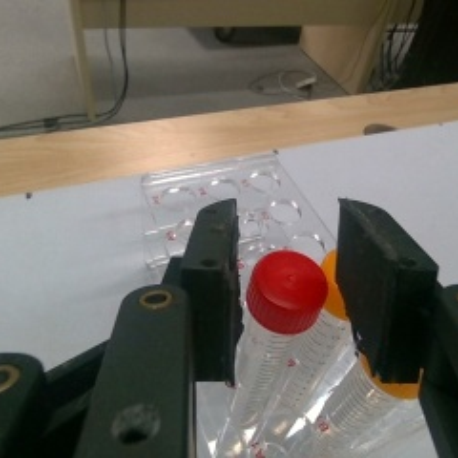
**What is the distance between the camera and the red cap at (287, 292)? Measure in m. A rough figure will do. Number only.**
0.09

